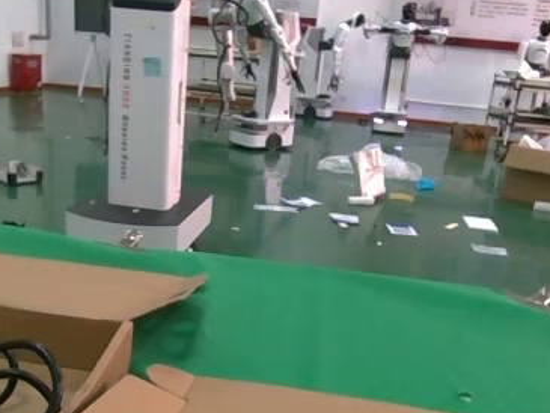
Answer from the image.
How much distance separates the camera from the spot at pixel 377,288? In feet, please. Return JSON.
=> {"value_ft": 2.4}
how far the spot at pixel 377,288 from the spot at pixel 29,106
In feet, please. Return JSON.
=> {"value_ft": 23.0}
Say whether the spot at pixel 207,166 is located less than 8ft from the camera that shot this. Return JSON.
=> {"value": false}
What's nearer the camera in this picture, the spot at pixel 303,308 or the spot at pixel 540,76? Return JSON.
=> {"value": "spot at pixel 303,308"}
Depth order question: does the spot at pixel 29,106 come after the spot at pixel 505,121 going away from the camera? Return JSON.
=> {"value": true}
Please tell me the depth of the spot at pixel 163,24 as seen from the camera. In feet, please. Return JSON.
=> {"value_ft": 8.1}
